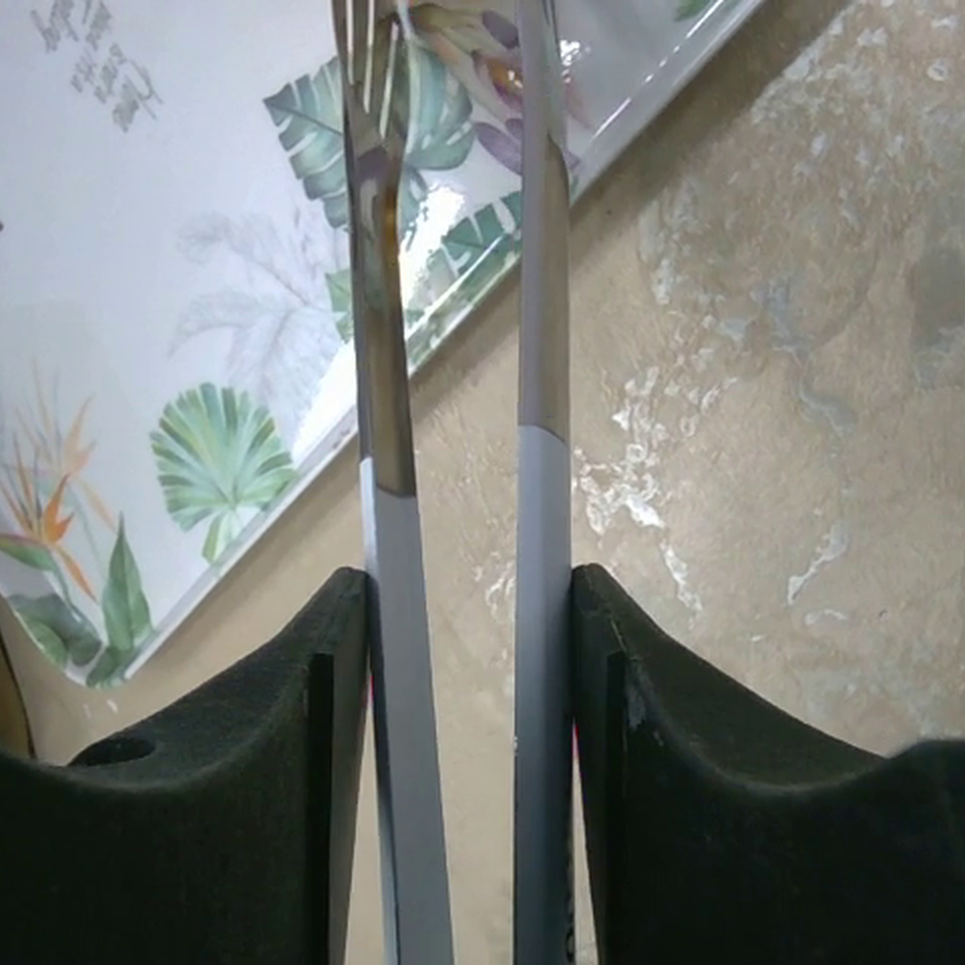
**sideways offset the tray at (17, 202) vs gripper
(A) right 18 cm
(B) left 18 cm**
(B) left 18 cm

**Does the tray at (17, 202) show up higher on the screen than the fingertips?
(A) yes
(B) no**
(A) yes

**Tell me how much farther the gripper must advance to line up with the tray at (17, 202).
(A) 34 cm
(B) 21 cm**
(B) 21 cm

